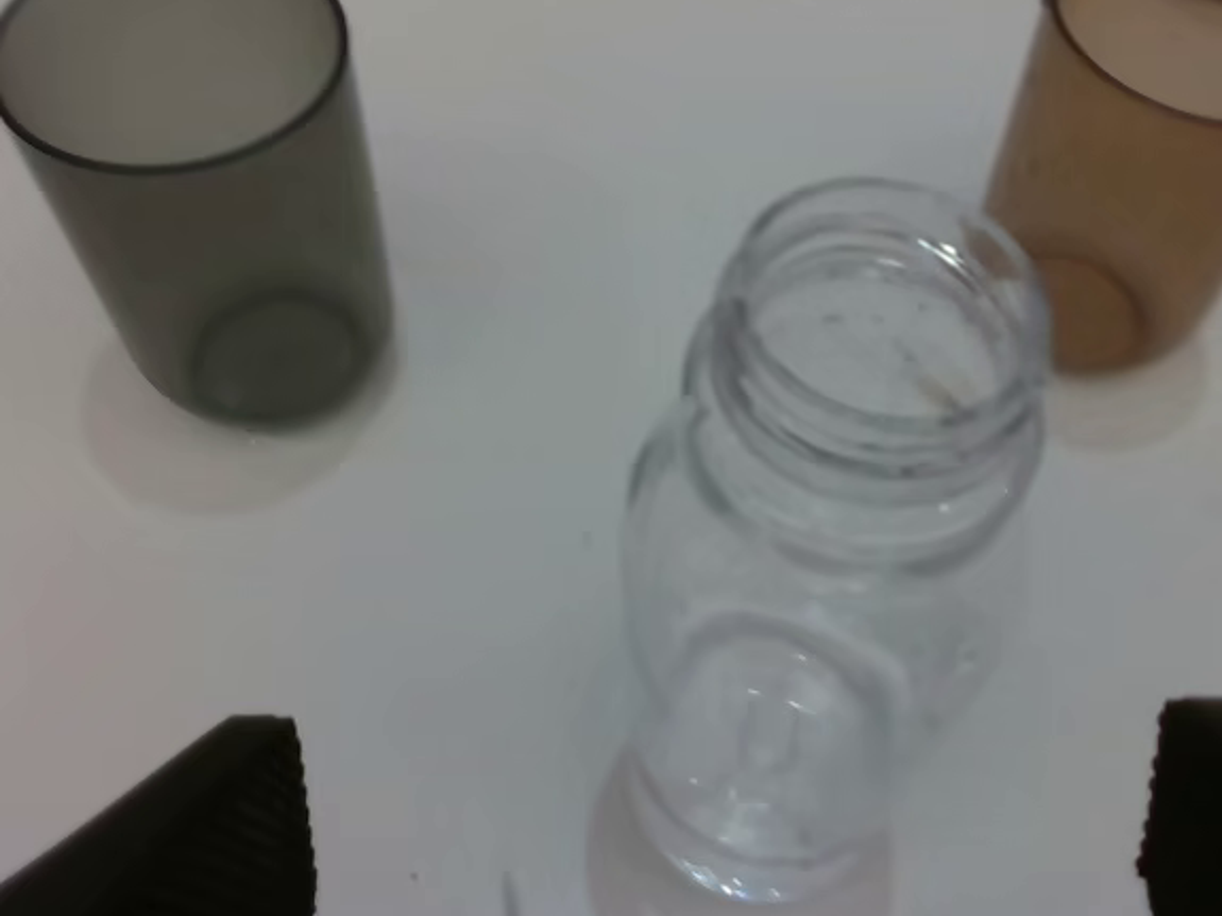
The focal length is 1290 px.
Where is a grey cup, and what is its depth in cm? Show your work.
Position in the image: (205, 175)
Opposite edges: (53, 210), (367, 157)
Apparent span = sqrt((367 - 53)^2 + (210 - 157)^2) = 318 px
True span ≈ 6.0 cm
Depth = focal length * true span / apparent span = 1290 * 6.0 / 318 = 24.3 cm
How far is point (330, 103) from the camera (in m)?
0.246
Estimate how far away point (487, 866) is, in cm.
25.4
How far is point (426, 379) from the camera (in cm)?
32.0
